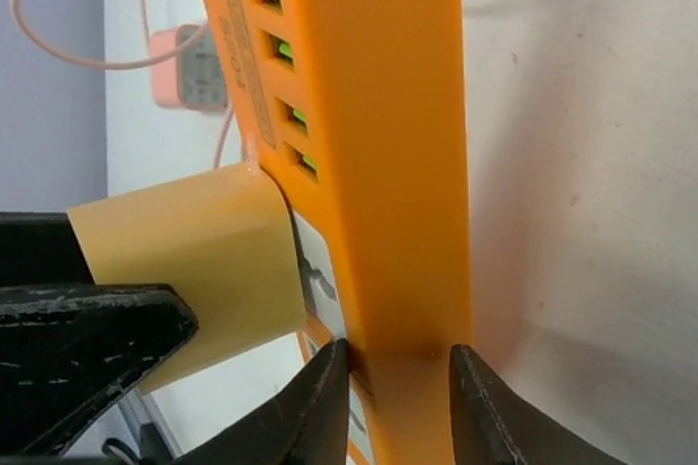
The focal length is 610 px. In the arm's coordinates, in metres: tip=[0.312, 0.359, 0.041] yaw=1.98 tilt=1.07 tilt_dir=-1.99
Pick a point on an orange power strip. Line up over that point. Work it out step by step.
Orange power strip: at (332, 0)
Where the gripper would land: (403, 358)
Error right in the image ≈ 0.030 m (measured in the arm's xy plane; from this camera angle, the point appears left of the landing spot)
Error up in the image ≈ 0.070 m
Image right, in the arm's axes = (cos(yaw), sin(yaw)) = (cos(1.98), sin(1.98)) = (-0.398, 0.917)
Image up, in the arm's axes = (-sin(yaw), cos(yaw)) = (-0.917, -0.398)
Move = error right * image right + error up * image up = 0.030 * (-0.398, 0.917) + 0.070 * (-0.917, -0.398) = (-0.076, 0.000) m
Target = tip + move = (0.312, 0.359) + (-0.076, 0.000) = (0.236, 0.359) m
Length of the move = sqrt((-0.076)^2 + 0.000^2) = 0.076 m
Lined up to begin with (within 0.02 m)? 0.076 >= 0.02, so no
